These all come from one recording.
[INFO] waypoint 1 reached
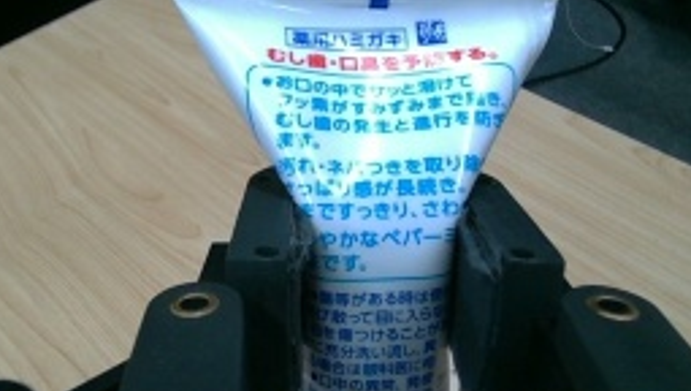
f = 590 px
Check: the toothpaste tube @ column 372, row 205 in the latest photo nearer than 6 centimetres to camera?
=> no
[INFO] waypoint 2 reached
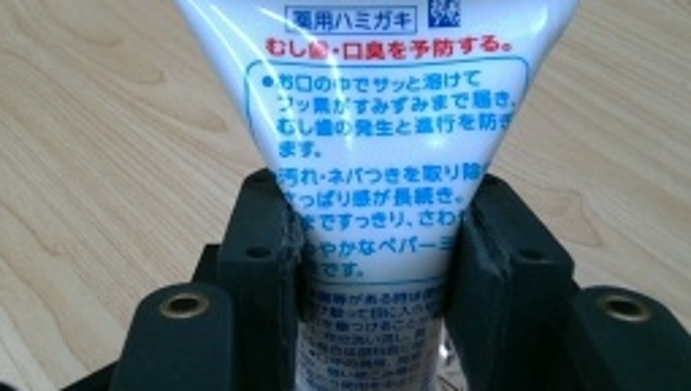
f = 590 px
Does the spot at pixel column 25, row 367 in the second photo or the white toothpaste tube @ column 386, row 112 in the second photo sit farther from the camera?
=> the spot at pixel column 25, row 367 in the second photo
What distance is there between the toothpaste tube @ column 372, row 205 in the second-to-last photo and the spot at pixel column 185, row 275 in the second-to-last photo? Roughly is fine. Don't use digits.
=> twenty-six centimetres
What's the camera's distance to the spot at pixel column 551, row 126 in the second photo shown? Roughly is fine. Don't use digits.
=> twenty-eight centimetres
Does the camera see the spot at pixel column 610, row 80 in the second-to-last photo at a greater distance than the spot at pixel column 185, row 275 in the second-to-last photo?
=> yes
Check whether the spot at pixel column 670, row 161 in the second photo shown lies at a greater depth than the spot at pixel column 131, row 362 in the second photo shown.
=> yes
